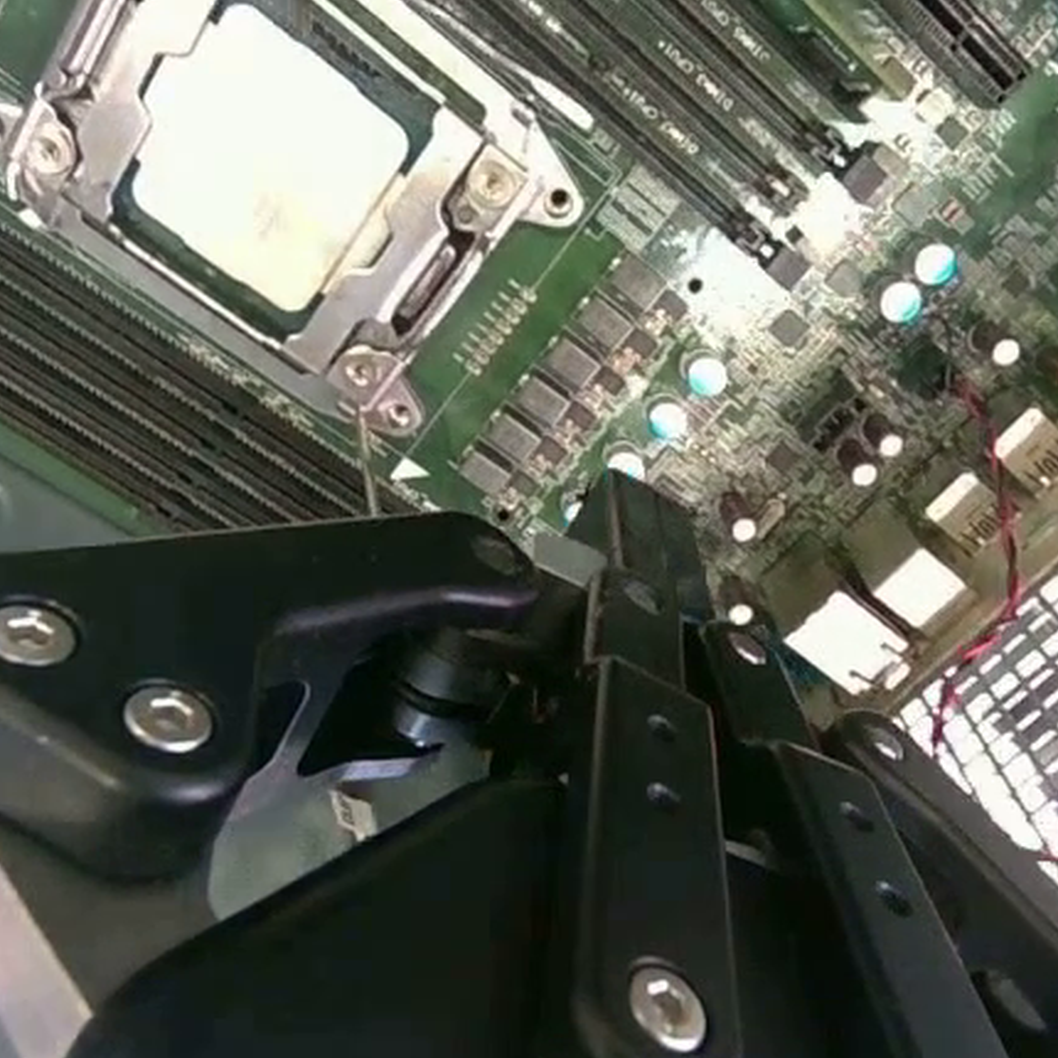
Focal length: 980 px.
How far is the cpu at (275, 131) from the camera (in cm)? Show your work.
Physical size ≈ 4.4 cm
Opposite edges: (190, 247), (326, 63)
Size in the image = √((326 − 190)² + (247 − 63)²) = 229 px
Depth = focal length × physical size / size in the image = 980 × 4.4 / 229 = 18.8 cm
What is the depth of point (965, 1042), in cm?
7.0
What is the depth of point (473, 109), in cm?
18.4
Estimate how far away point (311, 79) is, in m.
0.18
